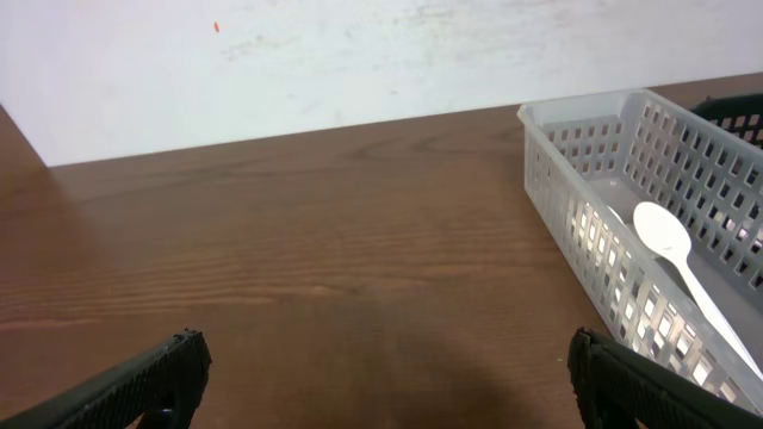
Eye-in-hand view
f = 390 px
[request] Before approaching the black basket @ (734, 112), how far must I move horizontally and vertically to be lined up, in inches? Positive means right and up.
[reply] [12.3, 0.2]
[request] How far away is the spoon @ (663, 234) from the hand's fingertips, in inches?
[reply] 12.6
[request] Robot self-check: advance 20 in in gripper direction; still short of the black basket? Answer yes or no.
[reply] no
